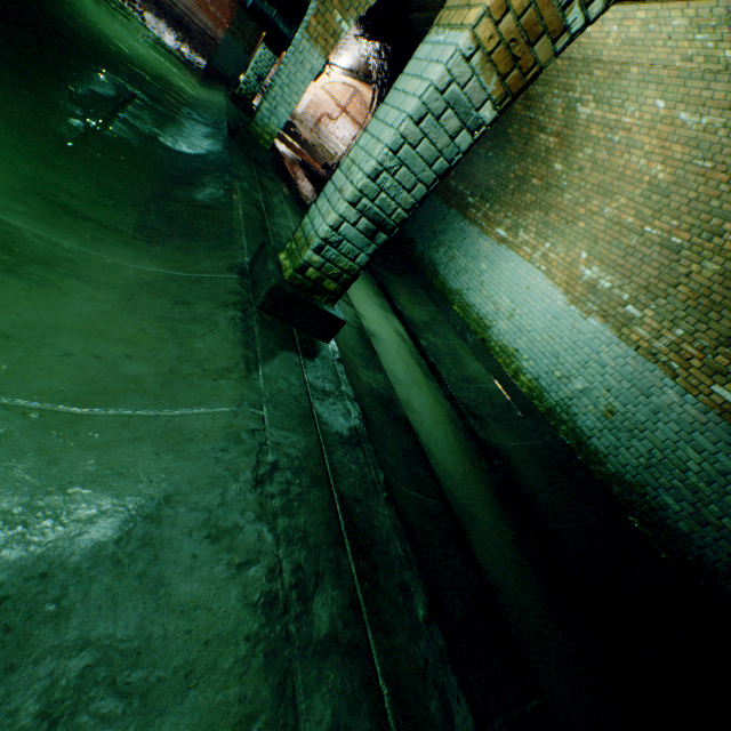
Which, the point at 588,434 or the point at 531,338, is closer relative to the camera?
the point at 588,434

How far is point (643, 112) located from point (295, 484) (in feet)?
22.7

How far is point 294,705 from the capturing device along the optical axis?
0.98 meters

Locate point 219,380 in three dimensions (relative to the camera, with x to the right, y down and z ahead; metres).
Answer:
(-0.71, 0.07, 1.77)

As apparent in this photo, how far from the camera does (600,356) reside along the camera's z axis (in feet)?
18.3

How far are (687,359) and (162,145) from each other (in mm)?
7138

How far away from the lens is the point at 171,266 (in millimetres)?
2469

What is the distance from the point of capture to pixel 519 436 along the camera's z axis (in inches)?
219

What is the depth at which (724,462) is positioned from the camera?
421cm

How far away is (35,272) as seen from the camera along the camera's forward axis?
1.85 m

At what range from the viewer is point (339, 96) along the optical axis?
87.5 ft

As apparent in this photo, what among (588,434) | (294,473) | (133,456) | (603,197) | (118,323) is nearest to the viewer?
(133,456)

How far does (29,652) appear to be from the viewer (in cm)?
90

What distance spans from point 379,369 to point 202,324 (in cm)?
235

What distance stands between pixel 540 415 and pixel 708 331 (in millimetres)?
2318

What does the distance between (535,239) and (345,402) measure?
21.5 ft

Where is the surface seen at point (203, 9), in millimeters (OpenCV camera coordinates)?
(-9700, -21355, 21938)

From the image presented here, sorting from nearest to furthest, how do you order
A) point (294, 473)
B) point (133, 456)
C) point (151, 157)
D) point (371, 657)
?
1. point (371, 657)
2. point (133, 456)
3. point (294, 473)
4. point (151, 157)

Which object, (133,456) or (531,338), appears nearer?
(133,456)

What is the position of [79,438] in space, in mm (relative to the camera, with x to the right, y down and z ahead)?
(-1063, 270, 1358)

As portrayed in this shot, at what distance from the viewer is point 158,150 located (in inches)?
165

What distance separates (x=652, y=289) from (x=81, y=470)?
672cm

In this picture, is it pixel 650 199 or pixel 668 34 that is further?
pixel 650 199
